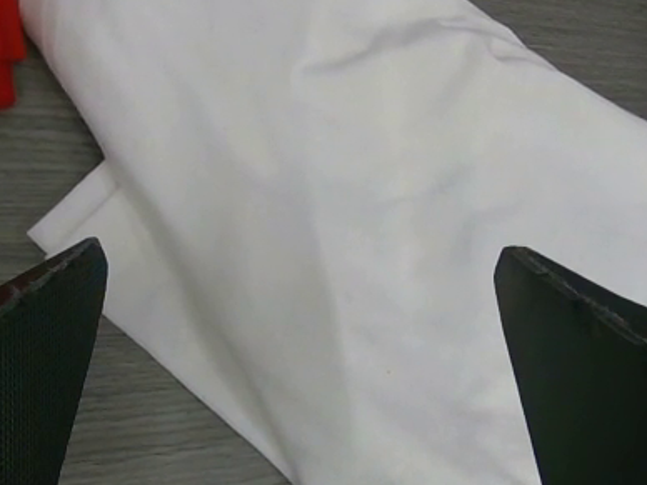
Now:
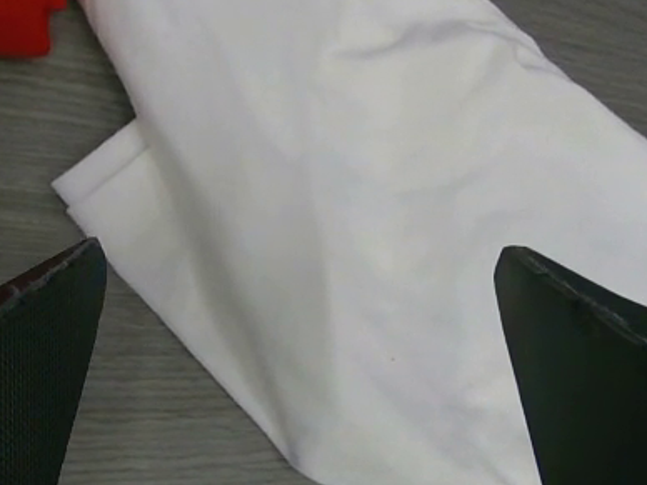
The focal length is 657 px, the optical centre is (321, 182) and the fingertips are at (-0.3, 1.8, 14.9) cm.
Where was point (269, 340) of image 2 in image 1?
[259, 365]
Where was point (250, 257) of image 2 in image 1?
[233, 284]
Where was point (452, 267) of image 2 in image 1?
[446, 270]
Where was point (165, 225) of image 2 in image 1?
[145, 262]
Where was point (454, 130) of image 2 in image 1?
[435, 132]
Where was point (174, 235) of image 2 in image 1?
[155, 271]
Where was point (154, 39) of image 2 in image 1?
[115, 76]
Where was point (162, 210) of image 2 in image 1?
[141, 247]
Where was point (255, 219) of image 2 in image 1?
[235, 245]
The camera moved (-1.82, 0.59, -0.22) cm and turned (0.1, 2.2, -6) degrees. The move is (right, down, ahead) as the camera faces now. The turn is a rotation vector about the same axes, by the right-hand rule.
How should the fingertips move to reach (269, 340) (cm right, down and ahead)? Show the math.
In image 1: (259, 365)
Lens distortion: small
With the camera's turn undone = (259, 365) rotated by (-0.1, -2.2, 6) degrees = (214, 358)
Parallax in x = 214 - 269 = -55 px
Pixels from centre = 214 - 321 = -107 px
Depth = (focal length * move right - pixels from centre * move ahead) / parallax = (657 * (-1.82) - (-107) * (-0.22)) / (-55) = (-1195.74 - 23.54) / (-55) = -1219.28 / (-55) = 22.2 cm
Right of the camera = (x - centre x) * depth / focal length = (269 - 321) * 22.2 / 657 = -1.8 cm
Down from the camera = (y - centre y) * depth / focal length = (340 - 182) * 22.2 / 657 = 5.3 cm
Offset = (right, down, depth) - fingertips = (-1.8, 5.3, 22.2) - (-0.3, 1.8, 14.9) = (-1.5, 3.5, 7.3) cm
Between the fingers? no
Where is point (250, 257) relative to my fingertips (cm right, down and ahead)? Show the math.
In image 1: (233, 284)
Lens distortion: small
With the camera's turn undone = (233, 284) rotated by (-0.1, -2.2, 6) degrees = (197, 275)
Parallax in x = 197 - 250 = -53 px
Pixels from centre = 197 - 321 = -124 px
Depth = (focal length * move right - pixels from centre * move ahead) / parallax = (657 * (-1.82) - (-124) * (-0.22)) / (-53) = (-1195.74 - 27.28) / (-53) = -1223.02 / (-53) = 23.1 cm
Right of the camera = (x - centre x) * depth / focal length = (250 - 321) * 23.1 / 657 = -2.5 cm
Down from the camera = (y - centre y) * depth / focal length = (257 - 182) * 23.1 / 657 = 2.6 cm
Offset = (right, down, depth) - fingertips = (-2.5, 2.6, 23.1) - (-0.3, 1.8, 14.9) = (-2.2, 0.8, 8.2) cm
Between the fingers? no
